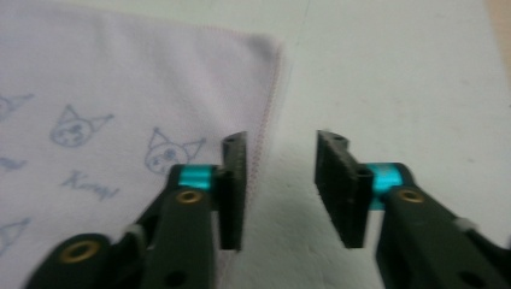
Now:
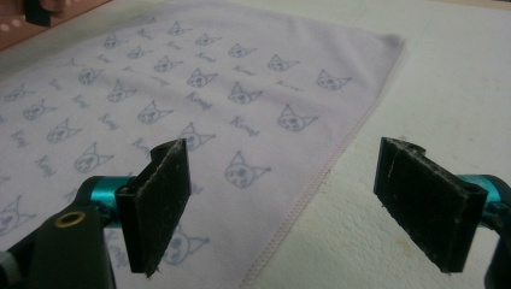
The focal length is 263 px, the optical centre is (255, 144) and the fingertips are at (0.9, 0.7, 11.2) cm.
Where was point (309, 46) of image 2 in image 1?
[130, 75]
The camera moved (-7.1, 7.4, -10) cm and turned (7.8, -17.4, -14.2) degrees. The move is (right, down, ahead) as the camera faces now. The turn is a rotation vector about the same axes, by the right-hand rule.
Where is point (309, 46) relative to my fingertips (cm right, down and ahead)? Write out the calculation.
Match in image 1: (130, 75)
Lens distortion: small
Corrected for the turn = (130, 75) rotated by (-7.8, 17.4, 14.2) degrees = (233, 100)
Disparity in x = 233 - 309 = -76 px
Pixels from centre = 233 - 255 = -22 px
Depth = (focal length * move right - pixels from centre * move ahead) / disparity = (263 * (-7.1) - (-22) * (-10)) / (-76) = (-1867.3 - 220) / (-76) = -2087.3 / (-76) = 27.5 cm
Right of the camera = (x - centre x) * depth / focal length = (309 - 255) * 27.5 / 263 = 5.6 cm
Down from the camera = (y - centre y) * depth / focal length = (46 - 144) * 27.5 / 263 = -10.2 cm
From the fingertips = (right, down, depth) - fingertips = (5.6, -10.2, 27.5) - (0.9, 0.7, 11.2) = (4.7, -10.9, 16.3) cm
Is that point where the fingertips would close? no
